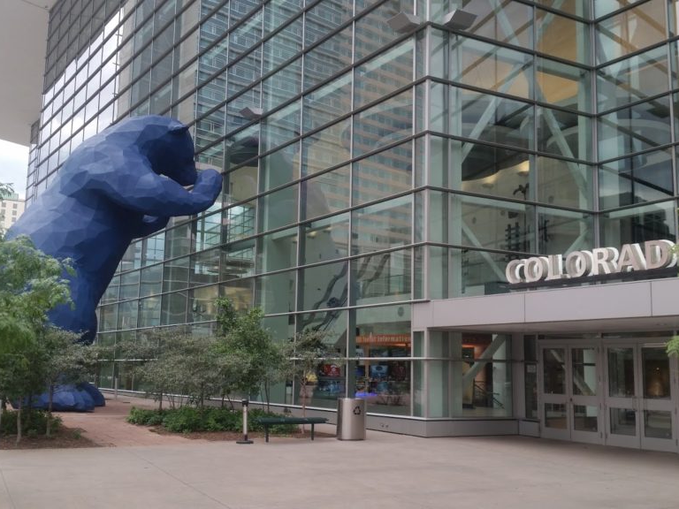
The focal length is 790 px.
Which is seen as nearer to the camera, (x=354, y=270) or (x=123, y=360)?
(x=354, y=270)

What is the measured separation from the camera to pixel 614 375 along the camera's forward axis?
54.7 ft

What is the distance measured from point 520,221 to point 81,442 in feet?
36.6

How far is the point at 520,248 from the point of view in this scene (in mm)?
19141

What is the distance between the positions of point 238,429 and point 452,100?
9.22 m

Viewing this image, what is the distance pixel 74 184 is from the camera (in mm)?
21018

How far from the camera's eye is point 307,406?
2141 cm

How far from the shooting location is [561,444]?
656 inches

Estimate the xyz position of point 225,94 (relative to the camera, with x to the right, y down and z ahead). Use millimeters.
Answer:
(-3985, -5639, 27915)

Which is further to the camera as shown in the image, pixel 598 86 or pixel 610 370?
pixel 598 86

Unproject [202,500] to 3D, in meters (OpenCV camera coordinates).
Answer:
(-1.61, 2.90, 9.36)

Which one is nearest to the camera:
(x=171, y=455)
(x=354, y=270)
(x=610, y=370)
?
(x=171, y=455)

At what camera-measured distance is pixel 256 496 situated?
969cm

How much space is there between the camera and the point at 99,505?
903cm

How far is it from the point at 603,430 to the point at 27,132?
53.8 meters

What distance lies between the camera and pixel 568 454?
1457 centimetres

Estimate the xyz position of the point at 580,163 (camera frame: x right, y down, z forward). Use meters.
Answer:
(6.31, -2.40, 20.52)

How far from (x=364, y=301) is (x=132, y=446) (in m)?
6.99

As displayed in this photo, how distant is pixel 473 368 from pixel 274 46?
12.7 meters

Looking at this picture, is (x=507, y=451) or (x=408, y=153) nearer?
(x=507, y=451)

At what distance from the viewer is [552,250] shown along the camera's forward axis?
19691mm

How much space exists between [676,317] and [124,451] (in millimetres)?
9689

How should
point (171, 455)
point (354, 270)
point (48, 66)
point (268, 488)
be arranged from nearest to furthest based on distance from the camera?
point (268, 488) → point (171, 455) → point (354, 270) → point (48, 66)
